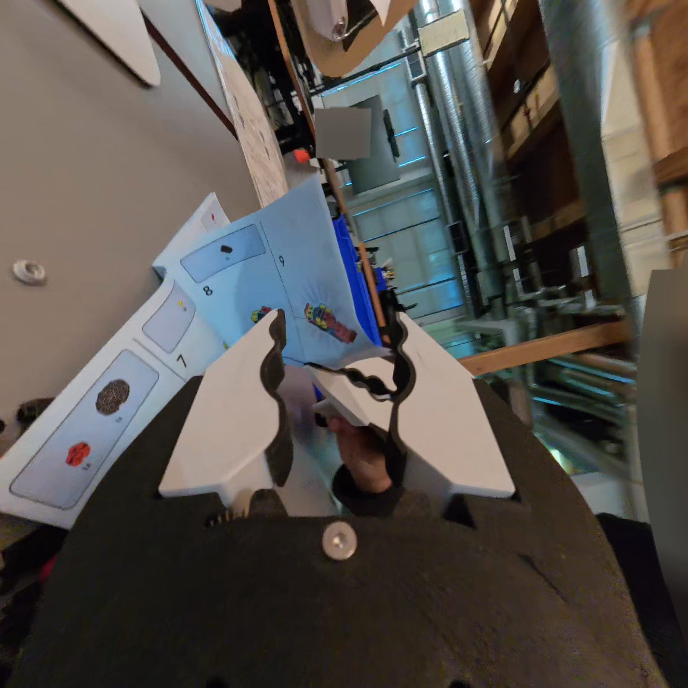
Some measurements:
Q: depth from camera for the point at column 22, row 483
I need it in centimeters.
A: 8.3 centimeters
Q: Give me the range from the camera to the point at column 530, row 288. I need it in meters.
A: 4.252 meters
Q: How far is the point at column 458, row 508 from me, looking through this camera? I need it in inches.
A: 2.5 inches
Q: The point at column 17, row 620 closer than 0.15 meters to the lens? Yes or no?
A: yes
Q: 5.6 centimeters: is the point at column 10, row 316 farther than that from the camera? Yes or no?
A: yes
